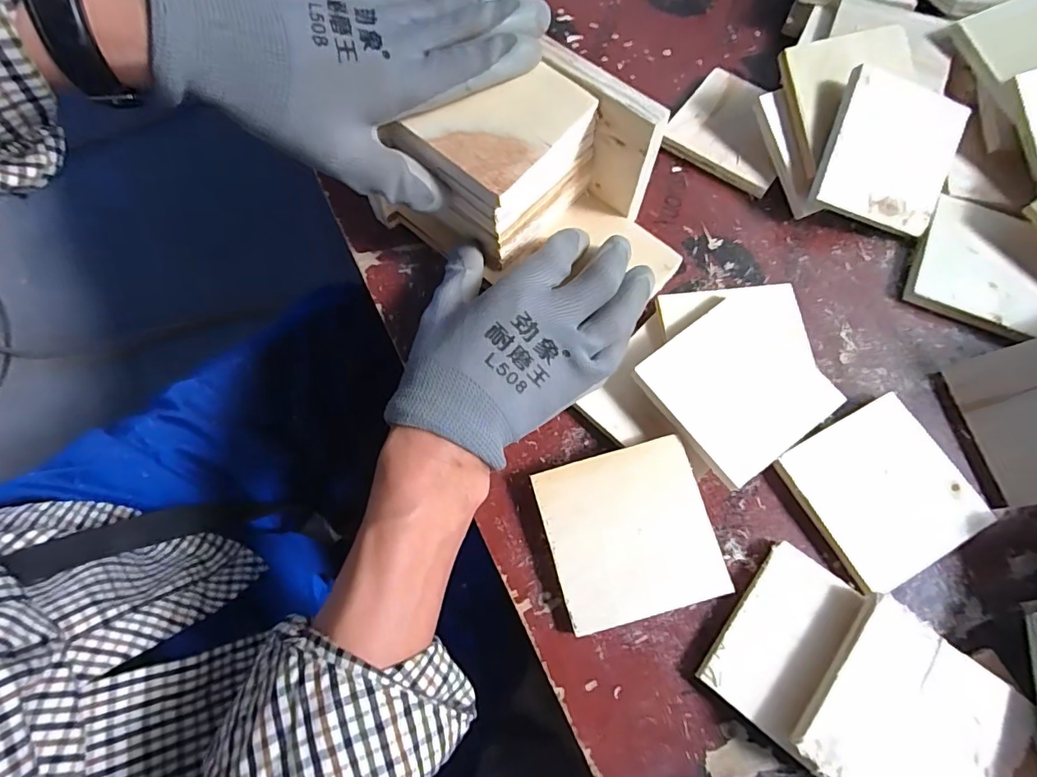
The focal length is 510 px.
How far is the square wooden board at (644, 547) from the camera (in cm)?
28.8
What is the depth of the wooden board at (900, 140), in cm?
35.3
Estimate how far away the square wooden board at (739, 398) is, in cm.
30.5
